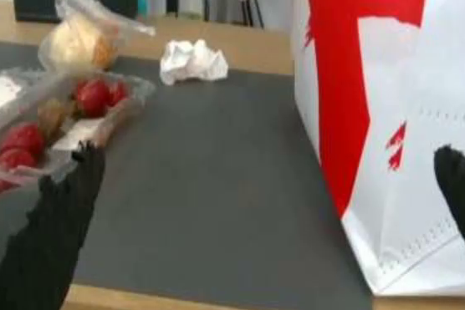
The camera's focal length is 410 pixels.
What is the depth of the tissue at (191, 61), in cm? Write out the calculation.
Actual size ≈ 8.9 cm
Edge pixels: (161, 62), (226, 60)
Size in pixels = √((226 - 161)² + (62 - 60)²) = 65 px
Distance = focal length · actual size / size in pixels = 410 · 8.9 / 65 = 56.1 cm
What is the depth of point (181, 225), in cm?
32.1
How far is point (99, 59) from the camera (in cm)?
52.4
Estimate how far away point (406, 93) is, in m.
0.24
